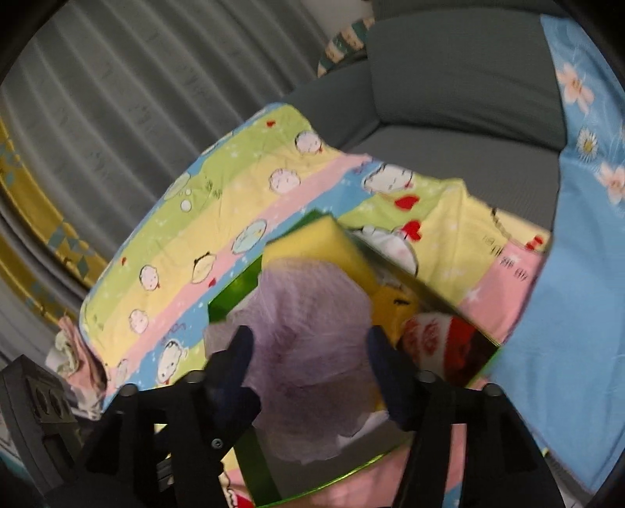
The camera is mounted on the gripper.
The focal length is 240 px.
**Depth of the puff near (309, 328) from the viewer, in millimeters?**
134 mm.

**How far does the camera sit from the sponge near (316, 242), in millimeters?**
162 mm.

**What is the depth value of point (203, 92), in millimeters?**
745 mm.

**Range to point (167, 95), in millimeters?**
676 mm.

**Check whether the distance from the camera to the box near (231, 297) is below 770 mm. Yes or no?**
Yes.

**Is the separation between point (338, 114) and the camera under 400 mm? Yes or no?**
No.

